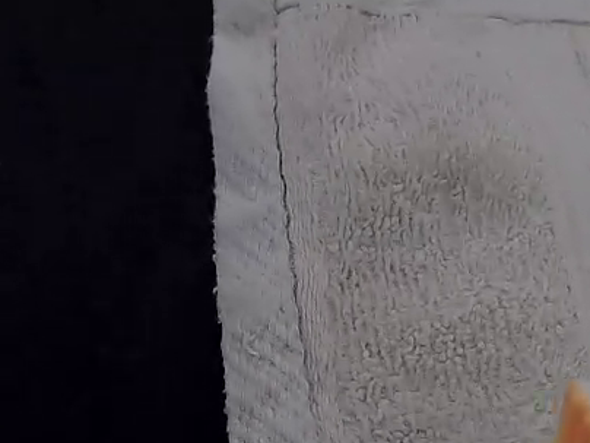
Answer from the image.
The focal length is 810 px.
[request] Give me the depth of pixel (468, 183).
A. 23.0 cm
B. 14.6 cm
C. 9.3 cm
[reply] B
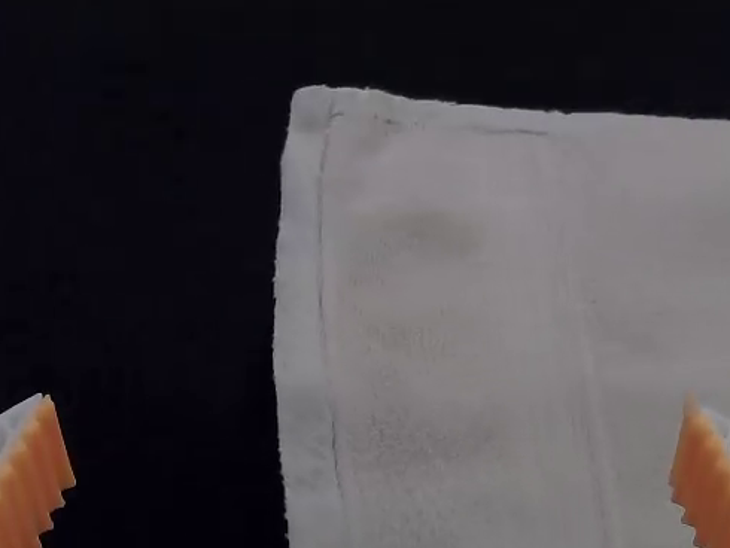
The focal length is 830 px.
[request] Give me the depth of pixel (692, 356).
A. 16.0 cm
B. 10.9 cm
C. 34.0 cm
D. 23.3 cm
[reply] D
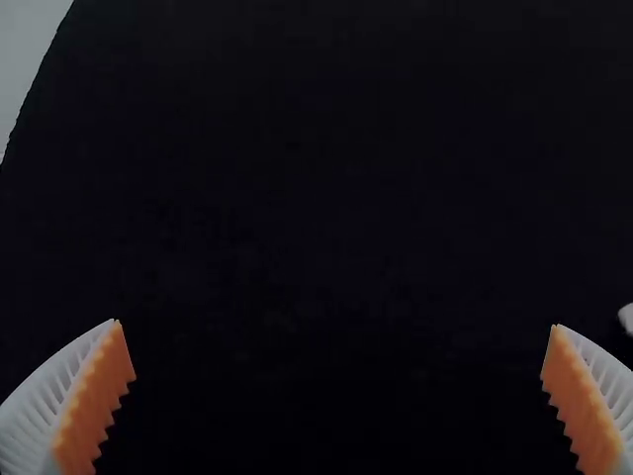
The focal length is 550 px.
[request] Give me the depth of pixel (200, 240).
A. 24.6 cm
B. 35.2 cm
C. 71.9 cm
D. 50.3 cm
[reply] A
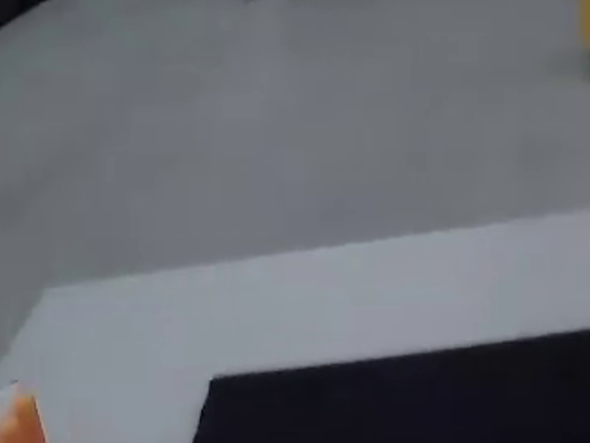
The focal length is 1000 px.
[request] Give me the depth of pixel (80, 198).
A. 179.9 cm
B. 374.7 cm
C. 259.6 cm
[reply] B
